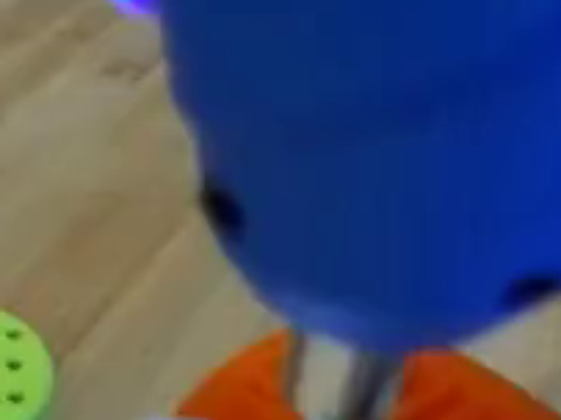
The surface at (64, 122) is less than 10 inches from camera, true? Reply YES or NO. NO.
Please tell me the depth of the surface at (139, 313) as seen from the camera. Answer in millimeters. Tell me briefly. The surface at (139, 313) sits 458 millimeters from the camera.
